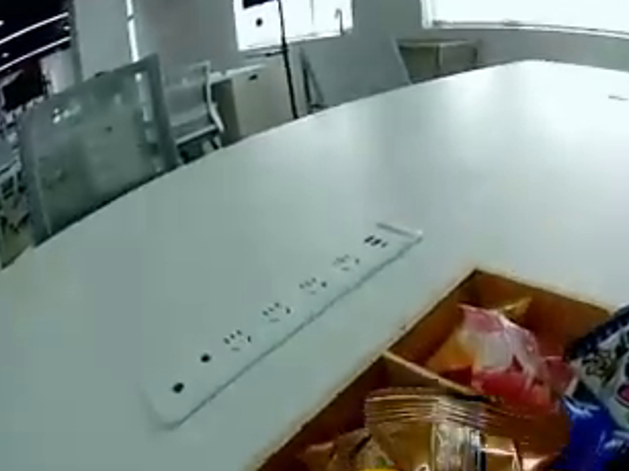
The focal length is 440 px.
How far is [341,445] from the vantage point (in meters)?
0.185

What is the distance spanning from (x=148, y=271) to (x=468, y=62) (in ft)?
7.557

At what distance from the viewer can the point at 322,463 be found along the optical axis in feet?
0.590

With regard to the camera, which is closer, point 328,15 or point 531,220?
point 531,220

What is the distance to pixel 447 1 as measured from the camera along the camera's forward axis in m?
2.321

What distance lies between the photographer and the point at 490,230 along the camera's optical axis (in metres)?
0.395

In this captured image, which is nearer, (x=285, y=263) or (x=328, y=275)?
(x=328, y=275)

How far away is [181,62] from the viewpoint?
15.784 feet

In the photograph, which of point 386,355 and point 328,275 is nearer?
point 386,355

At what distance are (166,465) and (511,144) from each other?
622 mm

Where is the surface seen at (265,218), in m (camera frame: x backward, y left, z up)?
(-0.528, 0.061, 0.021)

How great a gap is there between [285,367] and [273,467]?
116 millimetres

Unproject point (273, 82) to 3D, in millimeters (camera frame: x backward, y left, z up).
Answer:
(-3182, 374, 1152)

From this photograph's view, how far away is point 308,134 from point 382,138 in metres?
0.181

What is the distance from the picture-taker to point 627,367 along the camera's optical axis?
15.9 cm

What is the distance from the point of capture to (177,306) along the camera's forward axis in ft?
1.307

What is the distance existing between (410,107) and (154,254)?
66.7cm

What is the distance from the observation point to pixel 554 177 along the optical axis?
48.3 centimetres

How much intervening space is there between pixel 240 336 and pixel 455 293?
0.570 feet

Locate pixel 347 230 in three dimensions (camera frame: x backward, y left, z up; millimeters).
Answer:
(-455, -35, 5)

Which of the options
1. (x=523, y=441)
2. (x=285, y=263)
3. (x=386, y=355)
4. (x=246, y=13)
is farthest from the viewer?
(x=246, y=13)

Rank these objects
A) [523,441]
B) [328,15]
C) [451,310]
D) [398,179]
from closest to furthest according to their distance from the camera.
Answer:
[523,441]
[451,310]
[398,179]
[328,15]

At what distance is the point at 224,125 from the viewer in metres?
3.142
